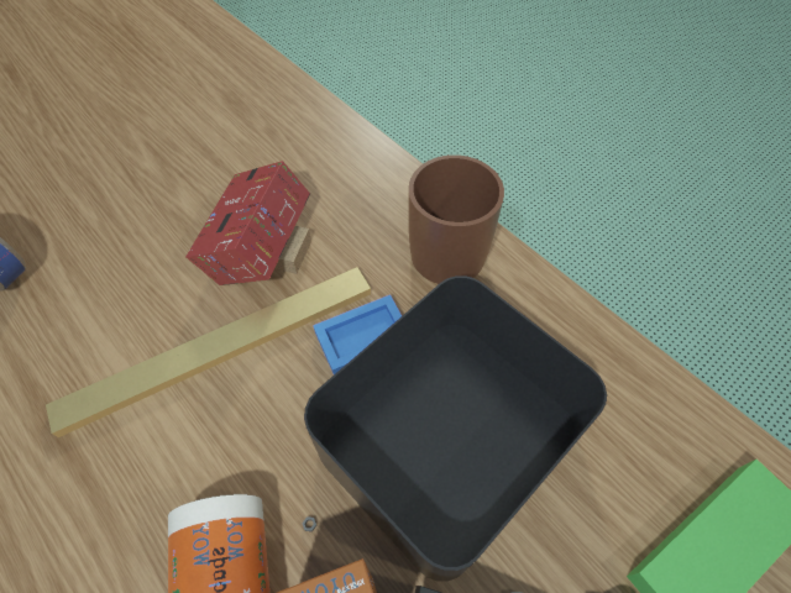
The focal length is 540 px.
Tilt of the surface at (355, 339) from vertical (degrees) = 90
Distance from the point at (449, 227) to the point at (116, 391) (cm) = 32.1
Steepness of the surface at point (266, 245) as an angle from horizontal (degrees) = 60
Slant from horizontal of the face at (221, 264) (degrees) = 90
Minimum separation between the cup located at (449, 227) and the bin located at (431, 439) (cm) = 4.0
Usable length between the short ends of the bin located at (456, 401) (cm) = 17.8
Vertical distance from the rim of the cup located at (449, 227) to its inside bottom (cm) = 9.4
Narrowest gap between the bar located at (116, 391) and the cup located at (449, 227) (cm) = 5.2
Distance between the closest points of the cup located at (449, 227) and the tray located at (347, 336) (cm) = 4.4
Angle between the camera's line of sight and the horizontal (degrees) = 58
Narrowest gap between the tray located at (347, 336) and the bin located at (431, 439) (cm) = 0.5
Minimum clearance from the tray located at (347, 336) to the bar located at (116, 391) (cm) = 1.4
